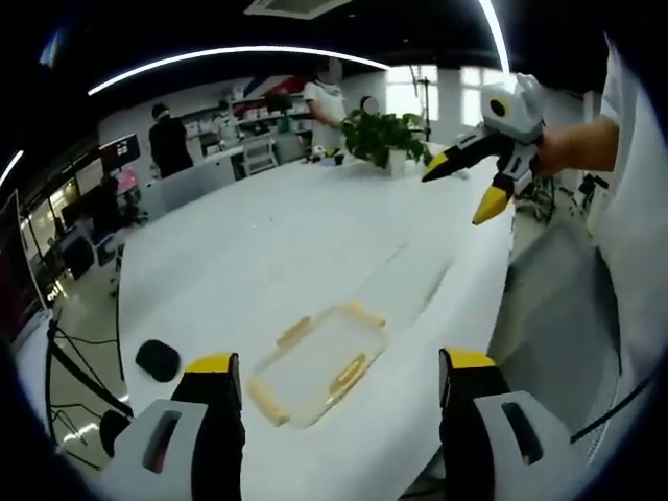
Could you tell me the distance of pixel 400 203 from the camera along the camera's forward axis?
63.8 centimetres

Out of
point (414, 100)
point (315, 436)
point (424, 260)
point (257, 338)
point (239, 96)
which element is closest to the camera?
point (315, 436)

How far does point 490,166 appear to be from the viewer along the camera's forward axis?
110.3 cm

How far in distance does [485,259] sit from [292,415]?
1.478 ft

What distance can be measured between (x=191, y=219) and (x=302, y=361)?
70.5cm

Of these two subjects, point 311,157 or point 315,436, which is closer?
point 315,436

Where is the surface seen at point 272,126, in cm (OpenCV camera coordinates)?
(-150.5, -281.4, 426.6)

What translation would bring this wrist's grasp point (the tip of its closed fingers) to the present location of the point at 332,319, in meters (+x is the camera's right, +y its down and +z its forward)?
(-0.008, 0.050, 0.193)

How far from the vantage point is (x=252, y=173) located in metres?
2.765

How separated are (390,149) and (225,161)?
2.424 metres

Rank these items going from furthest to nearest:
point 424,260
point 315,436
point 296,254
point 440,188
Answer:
point 440,188, point 296,254, point 424,260, point 315,436

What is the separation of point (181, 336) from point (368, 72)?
653.2cm

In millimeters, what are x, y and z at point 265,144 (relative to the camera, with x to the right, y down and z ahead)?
(-1029, -1487, 2701)

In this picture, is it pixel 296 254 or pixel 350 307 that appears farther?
pixel 296 254

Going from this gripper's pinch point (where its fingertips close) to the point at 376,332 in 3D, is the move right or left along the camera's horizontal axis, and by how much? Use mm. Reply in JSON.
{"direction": "right", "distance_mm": 54}

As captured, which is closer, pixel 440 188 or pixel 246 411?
pixel 246 411

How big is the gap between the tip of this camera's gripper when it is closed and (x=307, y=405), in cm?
16.0

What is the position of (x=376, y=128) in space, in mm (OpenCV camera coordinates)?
(141, -475, 757)

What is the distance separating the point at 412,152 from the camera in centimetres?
81.3

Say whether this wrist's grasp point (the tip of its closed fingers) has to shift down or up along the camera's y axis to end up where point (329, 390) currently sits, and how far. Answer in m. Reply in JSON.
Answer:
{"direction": "down", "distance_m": 0.102}

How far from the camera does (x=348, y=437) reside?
0.580 feet

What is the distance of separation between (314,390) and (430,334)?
0.174 metres

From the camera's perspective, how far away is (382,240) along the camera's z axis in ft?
1.570

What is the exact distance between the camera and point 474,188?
749 mm

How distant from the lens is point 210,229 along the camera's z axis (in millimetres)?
599

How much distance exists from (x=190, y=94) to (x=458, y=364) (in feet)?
17.499

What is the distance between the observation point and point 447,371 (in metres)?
0.086
